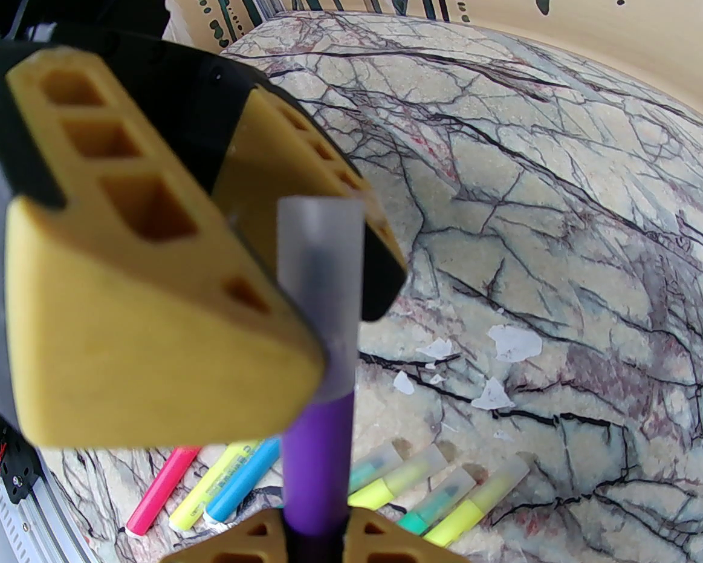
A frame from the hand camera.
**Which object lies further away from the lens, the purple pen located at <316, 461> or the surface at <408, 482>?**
The surface at <408, 482>.

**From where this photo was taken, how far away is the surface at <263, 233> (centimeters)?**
10.1 cm.

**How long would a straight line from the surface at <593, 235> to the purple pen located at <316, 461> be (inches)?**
10.7 in.

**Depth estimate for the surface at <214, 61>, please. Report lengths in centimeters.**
9.7 cm.

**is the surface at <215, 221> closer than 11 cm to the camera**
Yes.

